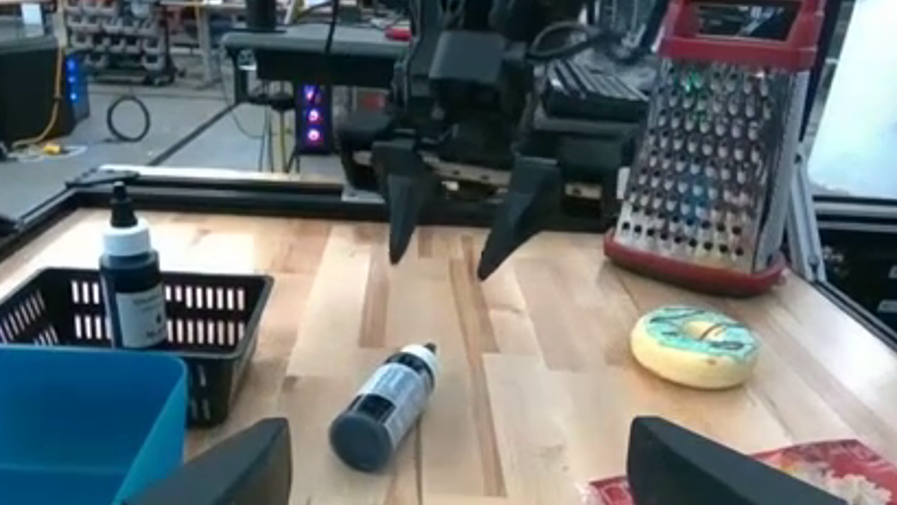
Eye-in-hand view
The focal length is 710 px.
Query: The bottle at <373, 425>: which way does the black basket at <51, 313> have to move to get there, right or left?
Result: right
Query: With respect to the picture, does the bottle head down or up to reach the black basket at <51, 313>?
Result: up
